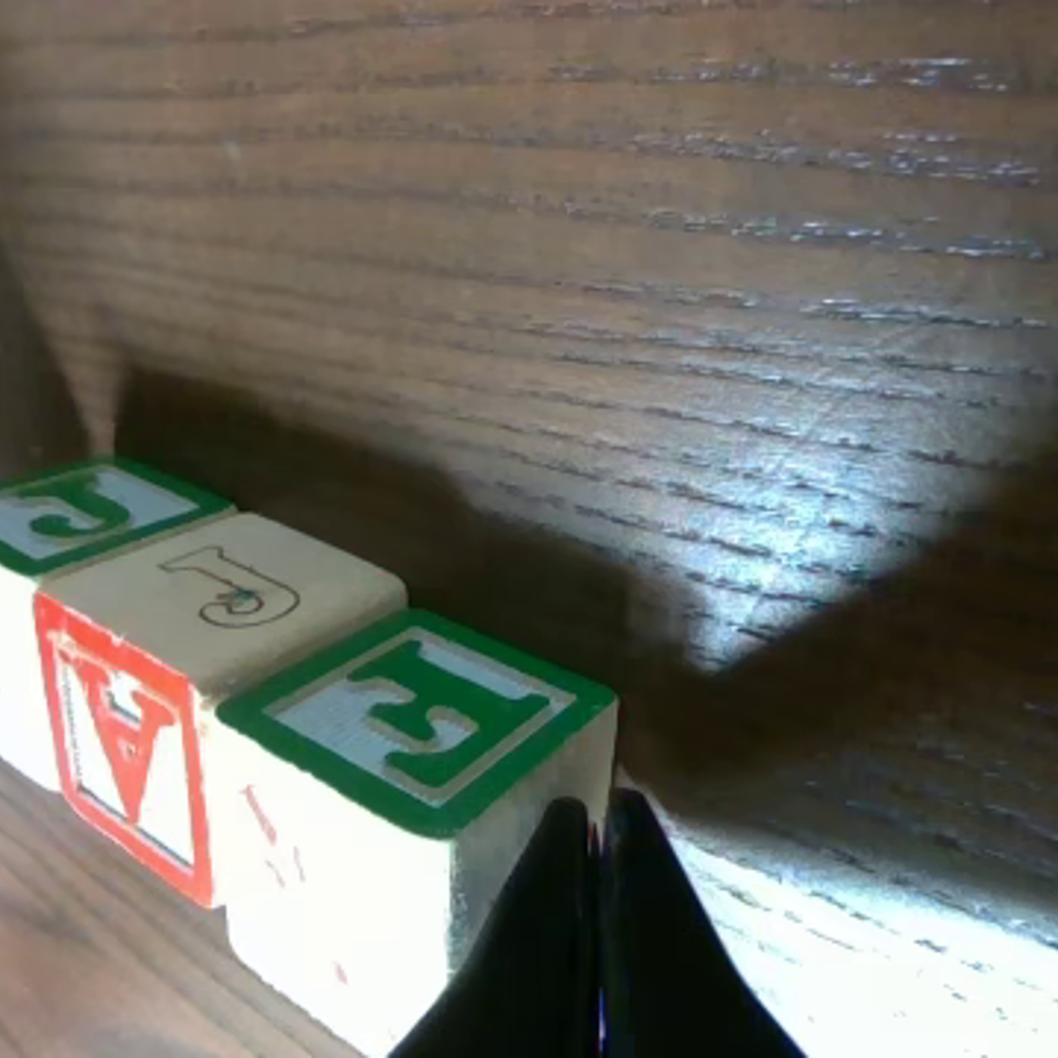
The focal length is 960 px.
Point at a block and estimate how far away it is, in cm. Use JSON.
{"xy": [401, 750], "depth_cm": 8.8}
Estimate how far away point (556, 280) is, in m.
0.090
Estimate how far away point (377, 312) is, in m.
0.104
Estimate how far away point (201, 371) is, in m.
0.123
